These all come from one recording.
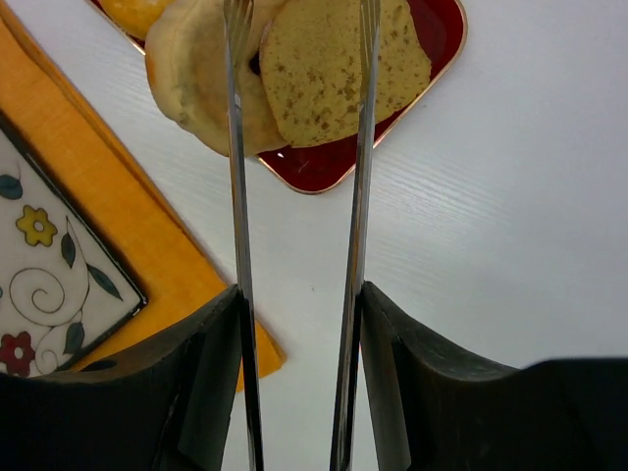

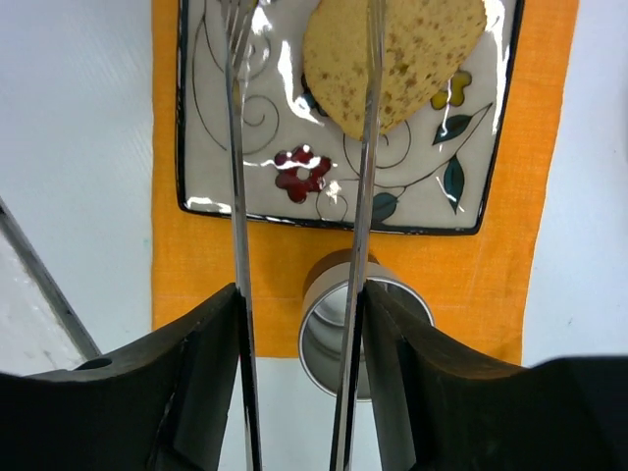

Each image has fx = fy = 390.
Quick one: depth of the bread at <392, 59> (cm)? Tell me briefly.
The depth at the bread at <392, 59> is 23.2 cm.
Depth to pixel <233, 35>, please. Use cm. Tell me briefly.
Pixel <233, 35> sits 24.2 cm from the camera.
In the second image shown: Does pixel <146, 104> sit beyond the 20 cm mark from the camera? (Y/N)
Y
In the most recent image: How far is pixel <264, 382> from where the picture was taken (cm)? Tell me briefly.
From the lens, pixel <264, 382> is about 30.7 cm away.
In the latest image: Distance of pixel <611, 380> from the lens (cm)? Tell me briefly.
The camera sees pixel <611, 380> at a depth of 3.2 cm.
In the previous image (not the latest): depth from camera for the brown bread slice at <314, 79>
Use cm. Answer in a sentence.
The depth at the brown bread slice at <314, 79> is 23.1 cm.
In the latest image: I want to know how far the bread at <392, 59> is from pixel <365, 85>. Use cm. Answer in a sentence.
The 3D distance between the bread at <392, 59> and pixel <365, 85> comes to 2.2 cm.
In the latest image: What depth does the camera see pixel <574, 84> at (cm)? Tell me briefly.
The depth at pixel <574, 84> is 27.4 cm.
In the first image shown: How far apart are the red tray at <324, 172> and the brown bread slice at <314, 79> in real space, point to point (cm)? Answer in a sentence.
The brown bread slice at <314, 79> lies at a distance from the red tray at <324, 172> of about 6.9 cm.
